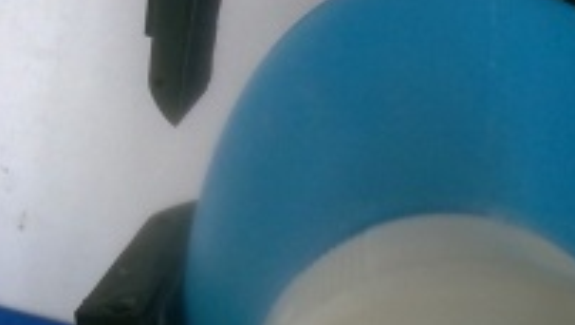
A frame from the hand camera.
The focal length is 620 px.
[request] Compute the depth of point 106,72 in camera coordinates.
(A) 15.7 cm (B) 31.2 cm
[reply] B
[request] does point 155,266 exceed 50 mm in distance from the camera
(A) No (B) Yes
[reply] B
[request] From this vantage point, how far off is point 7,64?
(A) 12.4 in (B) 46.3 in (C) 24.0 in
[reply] A
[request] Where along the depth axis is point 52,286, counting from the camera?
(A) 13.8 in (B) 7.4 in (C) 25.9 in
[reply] A
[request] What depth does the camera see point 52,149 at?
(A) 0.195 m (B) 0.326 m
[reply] B
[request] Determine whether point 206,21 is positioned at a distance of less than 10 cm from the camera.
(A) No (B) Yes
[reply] A
